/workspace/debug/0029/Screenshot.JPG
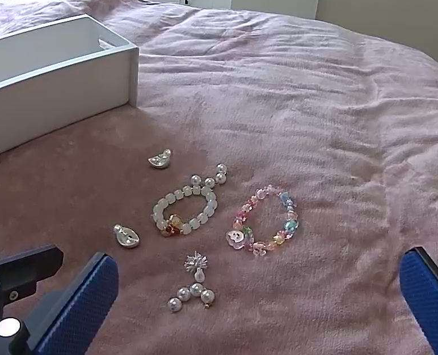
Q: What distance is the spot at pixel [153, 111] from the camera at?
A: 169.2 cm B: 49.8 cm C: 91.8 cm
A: B
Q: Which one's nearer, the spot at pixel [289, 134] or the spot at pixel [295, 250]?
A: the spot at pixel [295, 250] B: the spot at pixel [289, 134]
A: A
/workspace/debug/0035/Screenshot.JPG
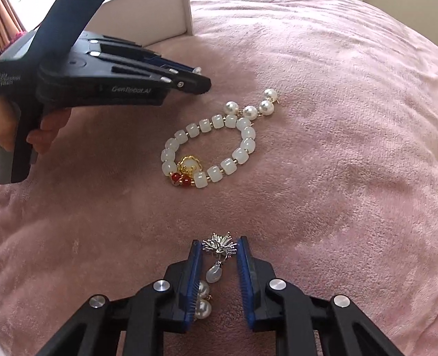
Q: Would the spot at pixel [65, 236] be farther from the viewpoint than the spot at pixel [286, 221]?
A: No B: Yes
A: B
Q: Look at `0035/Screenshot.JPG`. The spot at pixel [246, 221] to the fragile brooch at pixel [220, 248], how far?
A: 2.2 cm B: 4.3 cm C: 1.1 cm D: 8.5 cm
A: A
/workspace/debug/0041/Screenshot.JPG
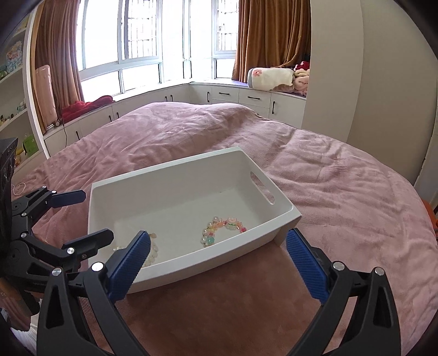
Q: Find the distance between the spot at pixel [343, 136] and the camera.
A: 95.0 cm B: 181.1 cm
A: A
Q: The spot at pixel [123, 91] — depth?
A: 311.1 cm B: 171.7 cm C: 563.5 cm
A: B
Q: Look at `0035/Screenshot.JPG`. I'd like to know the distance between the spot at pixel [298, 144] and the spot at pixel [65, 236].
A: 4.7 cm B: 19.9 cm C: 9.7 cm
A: B
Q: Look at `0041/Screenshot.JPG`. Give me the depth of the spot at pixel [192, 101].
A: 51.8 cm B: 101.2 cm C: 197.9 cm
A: C
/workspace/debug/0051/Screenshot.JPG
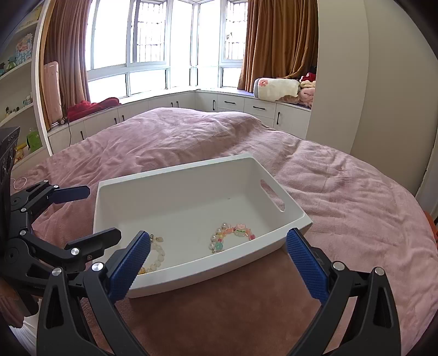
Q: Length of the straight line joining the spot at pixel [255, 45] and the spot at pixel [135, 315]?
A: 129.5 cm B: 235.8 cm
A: B
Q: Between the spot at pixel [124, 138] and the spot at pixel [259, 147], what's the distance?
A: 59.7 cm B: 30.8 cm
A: A
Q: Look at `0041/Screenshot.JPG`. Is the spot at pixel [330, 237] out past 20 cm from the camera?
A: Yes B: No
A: A
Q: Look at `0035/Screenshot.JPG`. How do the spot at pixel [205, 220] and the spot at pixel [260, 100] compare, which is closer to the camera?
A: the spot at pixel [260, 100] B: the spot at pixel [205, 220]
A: B
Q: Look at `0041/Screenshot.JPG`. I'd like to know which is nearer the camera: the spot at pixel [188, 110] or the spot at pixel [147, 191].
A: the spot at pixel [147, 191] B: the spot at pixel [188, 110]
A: A
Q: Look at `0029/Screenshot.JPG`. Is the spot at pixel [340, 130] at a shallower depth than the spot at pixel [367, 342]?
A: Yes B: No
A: B
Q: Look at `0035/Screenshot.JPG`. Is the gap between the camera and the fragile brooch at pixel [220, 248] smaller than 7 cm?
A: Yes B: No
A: B
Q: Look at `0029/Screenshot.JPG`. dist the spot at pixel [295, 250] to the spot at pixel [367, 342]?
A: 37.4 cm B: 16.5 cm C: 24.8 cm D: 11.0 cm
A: D
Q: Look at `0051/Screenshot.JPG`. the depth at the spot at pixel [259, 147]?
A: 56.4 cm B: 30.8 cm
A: A
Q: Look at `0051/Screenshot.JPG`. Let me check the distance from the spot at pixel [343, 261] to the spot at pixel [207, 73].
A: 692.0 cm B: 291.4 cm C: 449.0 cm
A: B
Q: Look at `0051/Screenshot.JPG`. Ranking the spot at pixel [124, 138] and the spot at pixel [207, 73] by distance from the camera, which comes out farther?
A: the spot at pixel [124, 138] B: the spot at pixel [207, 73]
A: B
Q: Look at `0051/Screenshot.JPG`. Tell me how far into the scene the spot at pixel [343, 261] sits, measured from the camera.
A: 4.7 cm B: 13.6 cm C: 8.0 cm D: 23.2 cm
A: D
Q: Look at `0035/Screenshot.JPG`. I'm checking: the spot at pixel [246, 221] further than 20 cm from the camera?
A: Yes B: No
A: B
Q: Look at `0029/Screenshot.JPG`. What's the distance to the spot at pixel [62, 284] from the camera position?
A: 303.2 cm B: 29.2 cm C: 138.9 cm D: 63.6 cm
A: B
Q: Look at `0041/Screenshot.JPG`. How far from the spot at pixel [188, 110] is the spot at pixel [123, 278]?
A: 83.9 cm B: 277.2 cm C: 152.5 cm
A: A
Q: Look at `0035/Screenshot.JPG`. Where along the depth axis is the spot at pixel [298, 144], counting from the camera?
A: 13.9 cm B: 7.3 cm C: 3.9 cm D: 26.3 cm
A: A
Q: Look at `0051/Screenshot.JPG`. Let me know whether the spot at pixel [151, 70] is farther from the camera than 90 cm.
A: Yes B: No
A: A
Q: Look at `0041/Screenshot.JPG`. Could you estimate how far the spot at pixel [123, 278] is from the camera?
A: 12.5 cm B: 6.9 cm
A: B
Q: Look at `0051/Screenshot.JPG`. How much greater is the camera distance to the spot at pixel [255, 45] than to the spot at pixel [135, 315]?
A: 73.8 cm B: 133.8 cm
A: B
